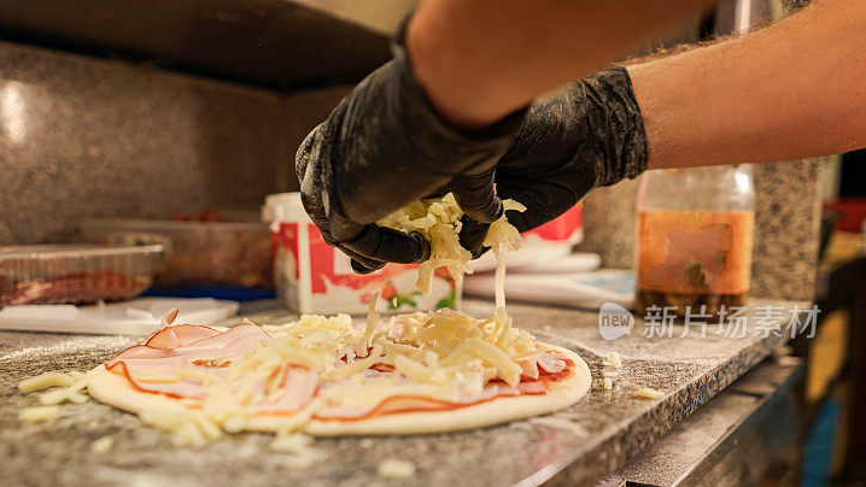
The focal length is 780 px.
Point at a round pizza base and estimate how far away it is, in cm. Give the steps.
Position in the image: (370, 426)
Opposite edges: (88, 389), (577, 400)
Size in the image = √((577 - 88)² + (400 - 389)²) = 489 px
Physical size ≈ 28.9 cm
Distance = focal length × physical size / size in the image = 780 × 28.9 / 489 = 46.1 cm
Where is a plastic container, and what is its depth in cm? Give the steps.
Position in the image: (333, 271)
Opposite edges: (263, 218), (456, 305)
Size in the image = √((456 - 263)² + (305 - 218)²) = 212 px
Physical size ≈ 21.5 cm
Distance = focal length × physical size / size in the image = 780 × 21.5 / 212 = 79.1 cm
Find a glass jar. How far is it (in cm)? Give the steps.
Position in the image: (695, 239)
Opposite edges: (680, 317), (707, 168)
Size in the image = √((707 - 680)² + (317 - 168)²) = 151 px
Physical size ≈ 14.9 cm
Distance = focal length × physical size / size in the image = 780 × 14.9 / 151 = 77.0 cm
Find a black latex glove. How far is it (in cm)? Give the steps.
Position in the image: (386, 164)
Opposite edges: (321, 229), (521, 111)
Size in the image = √((521 - 321)² + (229 - 111)²) = 232 px
Physical size ≈ 13.3 cm
Distance = focal length × physical size / size in the image = 780 × 13.3 / 232 = 44.7 cm
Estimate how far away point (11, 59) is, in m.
0.863
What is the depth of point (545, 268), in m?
0.969
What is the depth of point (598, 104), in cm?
61.9
